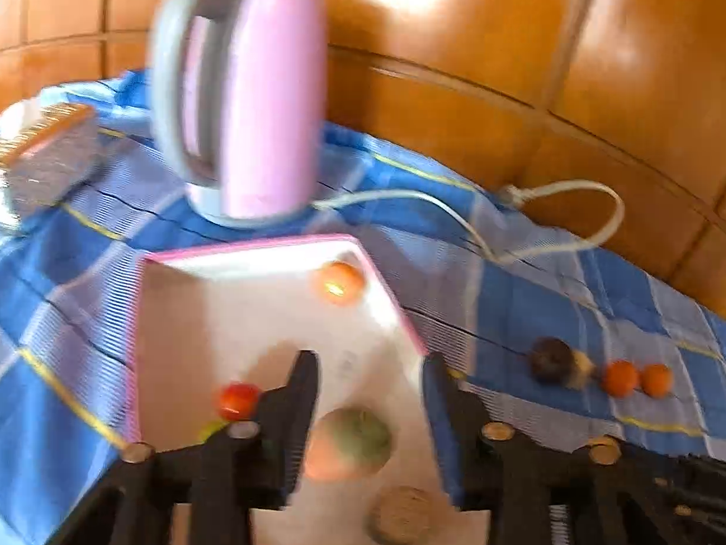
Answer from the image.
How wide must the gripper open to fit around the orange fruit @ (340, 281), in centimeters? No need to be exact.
approx. 4 centimeters
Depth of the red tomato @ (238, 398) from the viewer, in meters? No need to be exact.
approx. 0.19 meters
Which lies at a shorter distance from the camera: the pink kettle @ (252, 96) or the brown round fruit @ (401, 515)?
the brown round fruit
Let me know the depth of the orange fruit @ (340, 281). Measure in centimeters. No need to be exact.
approx. 28 centimeters
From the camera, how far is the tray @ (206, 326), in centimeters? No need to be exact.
approx. 25 centimeters
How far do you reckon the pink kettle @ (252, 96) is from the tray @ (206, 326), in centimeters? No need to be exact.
approx. 18 centimeters
